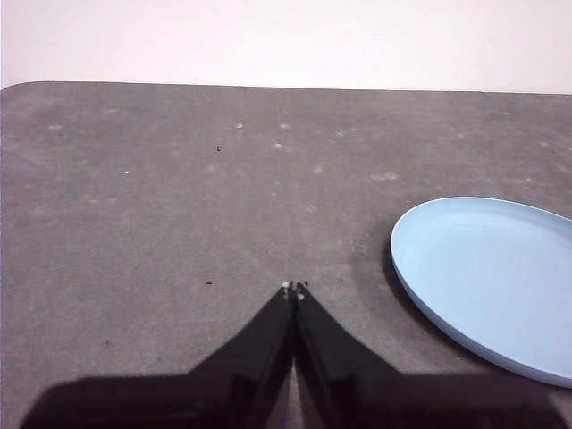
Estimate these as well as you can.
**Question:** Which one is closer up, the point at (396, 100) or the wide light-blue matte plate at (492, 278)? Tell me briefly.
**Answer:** That would be the wide light-blue matte plate at (492, 278).

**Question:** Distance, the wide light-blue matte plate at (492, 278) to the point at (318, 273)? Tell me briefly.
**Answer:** Approximately 136 mm.

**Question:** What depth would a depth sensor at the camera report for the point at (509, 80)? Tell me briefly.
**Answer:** Roughly 807 mm.

